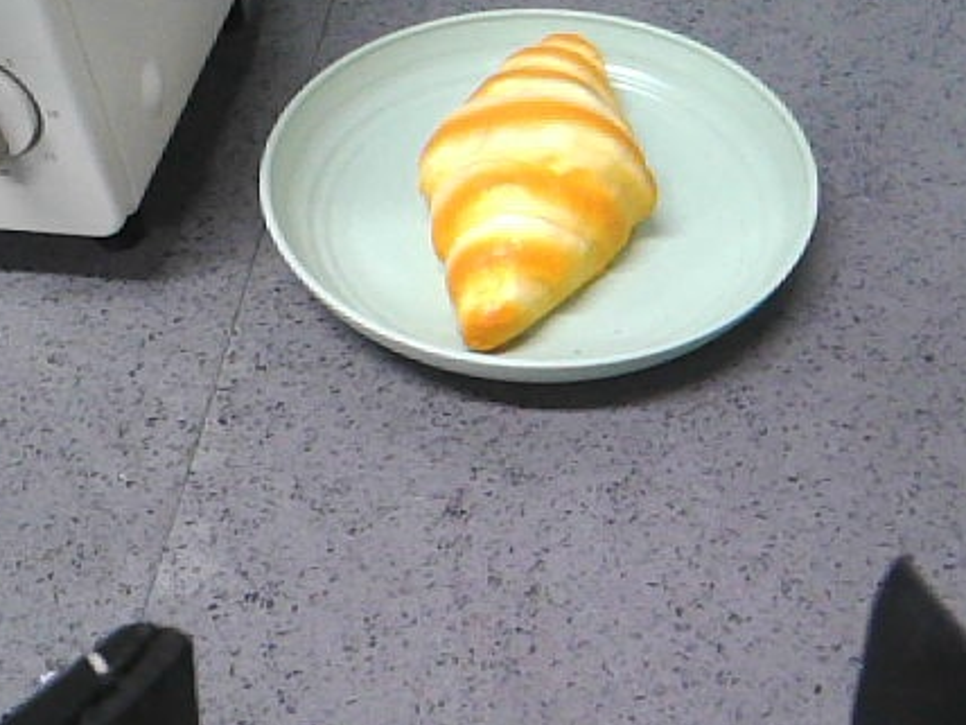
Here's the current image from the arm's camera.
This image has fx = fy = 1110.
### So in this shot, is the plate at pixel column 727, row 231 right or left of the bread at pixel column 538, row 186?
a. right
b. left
a

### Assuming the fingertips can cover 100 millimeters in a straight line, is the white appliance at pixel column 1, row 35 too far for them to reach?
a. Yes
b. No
a

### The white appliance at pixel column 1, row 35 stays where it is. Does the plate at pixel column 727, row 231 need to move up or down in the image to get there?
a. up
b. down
a

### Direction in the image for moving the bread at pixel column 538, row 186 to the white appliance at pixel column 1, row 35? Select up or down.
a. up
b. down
a

